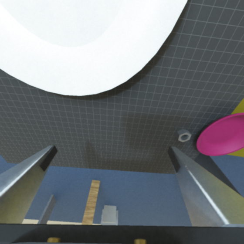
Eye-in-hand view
1. What's the fingertip-to-target distance if the target is the nut at (183, 137)? Give it in cm. Answer in JSON.
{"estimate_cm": 11.5}
2. How far ahead, along the approach direction, is the bowl at (222, 136) from the gripper fingers? Give it in cm. Answer in JSON.
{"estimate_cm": 4.8}
3. How far is the bowl at (222, 136) laterally from where the fingertips are? Give it in cm. Answer in JSON. Positive means right.
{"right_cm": 15.4}
